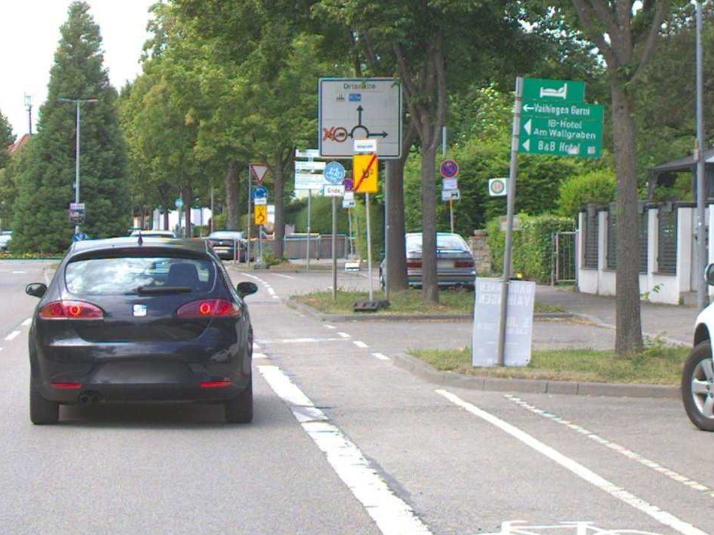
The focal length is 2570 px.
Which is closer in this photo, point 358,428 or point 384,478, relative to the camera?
point 384,478

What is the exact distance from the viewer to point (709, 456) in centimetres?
1734

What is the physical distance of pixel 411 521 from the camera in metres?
13.4

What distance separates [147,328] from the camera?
18.7 m

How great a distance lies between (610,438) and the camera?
18711 millimetres

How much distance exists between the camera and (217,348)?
61.9ft

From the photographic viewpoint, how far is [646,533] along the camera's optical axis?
12867 mm

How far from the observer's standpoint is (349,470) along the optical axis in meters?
16.3

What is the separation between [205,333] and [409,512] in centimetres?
527

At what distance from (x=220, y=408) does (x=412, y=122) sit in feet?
97.0

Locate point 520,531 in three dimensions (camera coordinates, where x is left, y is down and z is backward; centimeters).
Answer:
(-82, 132, -1298)

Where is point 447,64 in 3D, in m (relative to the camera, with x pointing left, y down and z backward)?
(-1.62, -3.63, -46.21)

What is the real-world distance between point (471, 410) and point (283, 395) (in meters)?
2.48

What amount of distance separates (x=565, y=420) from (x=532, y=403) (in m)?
1.96

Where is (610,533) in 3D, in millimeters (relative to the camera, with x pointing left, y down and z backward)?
(-1265, 1322, -12967)

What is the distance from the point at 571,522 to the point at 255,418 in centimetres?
614

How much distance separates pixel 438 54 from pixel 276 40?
8357 mm

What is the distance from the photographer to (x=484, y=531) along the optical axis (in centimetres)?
1303

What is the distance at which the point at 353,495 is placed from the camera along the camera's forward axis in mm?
14701
